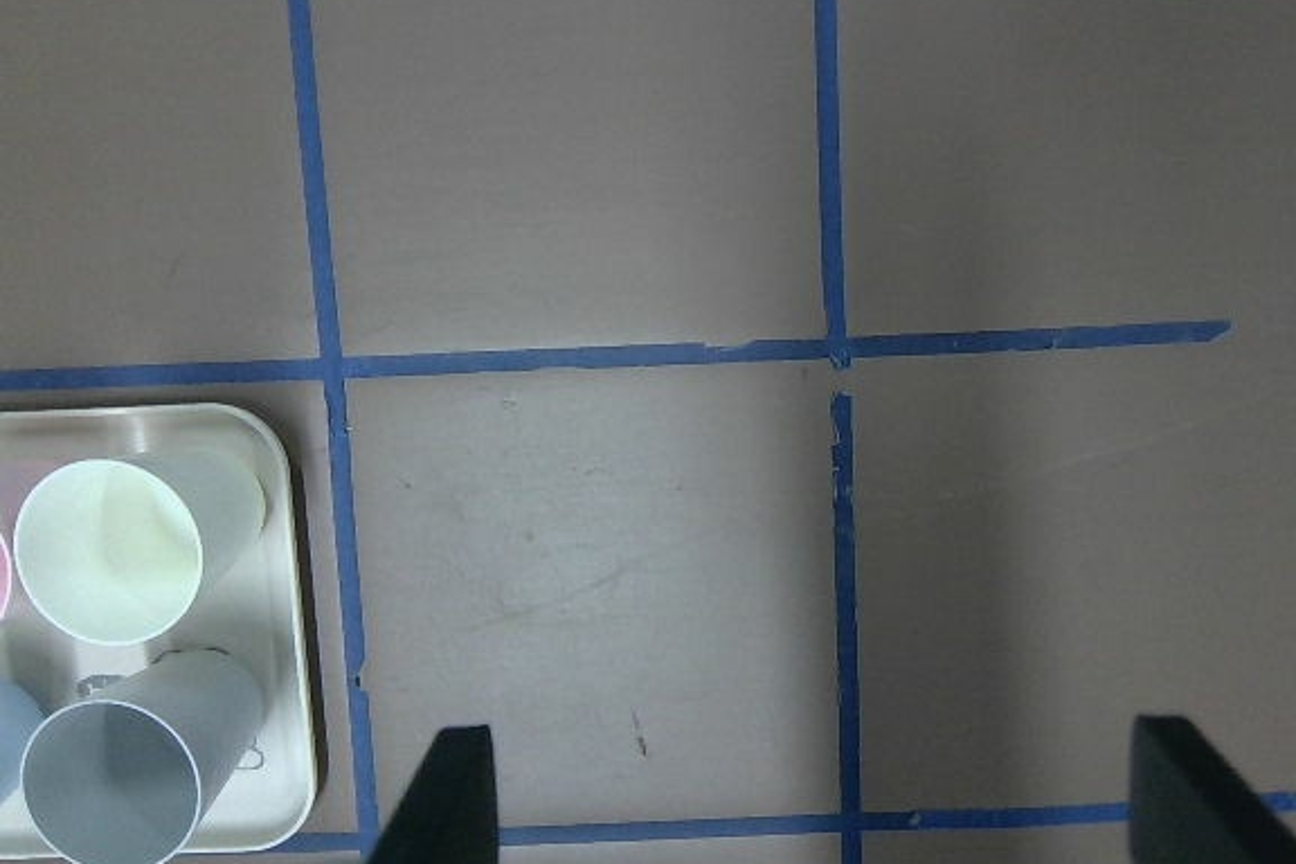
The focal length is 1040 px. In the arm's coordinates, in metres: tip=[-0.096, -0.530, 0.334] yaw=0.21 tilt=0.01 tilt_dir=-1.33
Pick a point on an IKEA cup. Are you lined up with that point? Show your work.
IKEA cup: at (127, 768)
Where the gripper would land: (752, 408)
Error right in the image ≈ -0.279 m
Error up in the image ≈ -0.150 m
Image right, in the arm's axes = (cos(yaw), sin(yaw)) = (cos(0.21), sin(0.21)) = (0.978, 0.208)
Image up, in the arm's axes = (-sin(yaw), cos(yaw)) = (-0.208, 0.978)
Move = error right · image right + error up · image up = -0.279 · (0.978, 0.208) + (-0.150) · (-0.208, 0.978) = (-0.242, -0.205) m
Target = tip + move = (-0.096, -0.530) + (-0.242, -0.205) = (-0.338, -0.735) m
Distance to move = √((-0.242)² + (-0.205)²) = 0.317 m
Lined up (within 0.02 m)? 0.317 ≥ 0.02, so no
